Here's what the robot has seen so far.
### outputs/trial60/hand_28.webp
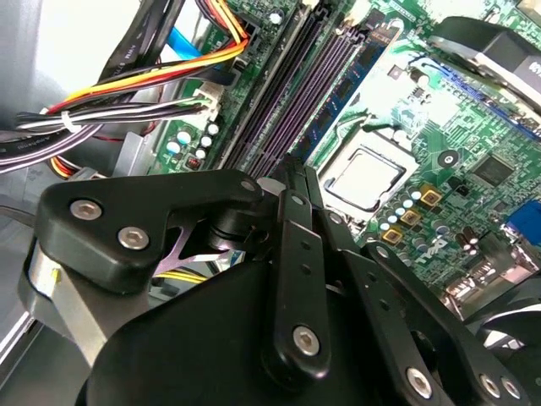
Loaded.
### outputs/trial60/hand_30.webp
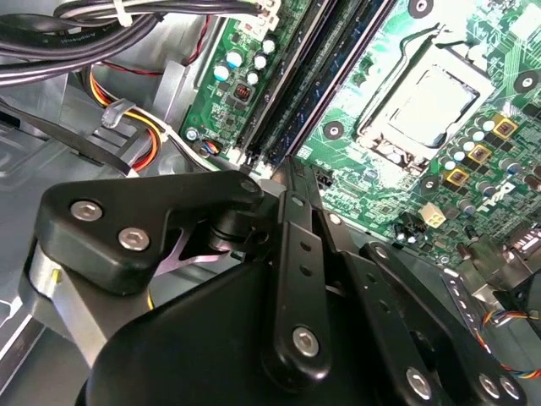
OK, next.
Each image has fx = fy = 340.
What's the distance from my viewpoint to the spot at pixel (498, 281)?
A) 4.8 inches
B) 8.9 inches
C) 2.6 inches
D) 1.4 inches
B)
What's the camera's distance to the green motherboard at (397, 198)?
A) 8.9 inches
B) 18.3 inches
A)
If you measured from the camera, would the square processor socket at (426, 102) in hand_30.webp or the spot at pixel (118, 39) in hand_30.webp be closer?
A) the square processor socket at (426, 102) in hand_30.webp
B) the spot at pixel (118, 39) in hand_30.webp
B)
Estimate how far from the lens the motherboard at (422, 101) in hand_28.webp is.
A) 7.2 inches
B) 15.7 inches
A)
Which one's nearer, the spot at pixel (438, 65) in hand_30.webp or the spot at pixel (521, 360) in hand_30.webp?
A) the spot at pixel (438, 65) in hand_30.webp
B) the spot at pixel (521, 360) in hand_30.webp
A)
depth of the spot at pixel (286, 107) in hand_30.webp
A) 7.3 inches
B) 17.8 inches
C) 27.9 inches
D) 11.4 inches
A)
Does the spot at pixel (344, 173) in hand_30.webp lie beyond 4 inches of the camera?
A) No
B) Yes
B)
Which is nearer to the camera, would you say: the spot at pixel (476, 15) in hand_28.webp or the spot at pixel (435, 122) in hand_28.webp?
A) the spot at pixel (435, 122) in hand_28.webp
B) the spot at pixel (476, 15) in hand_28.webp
B)
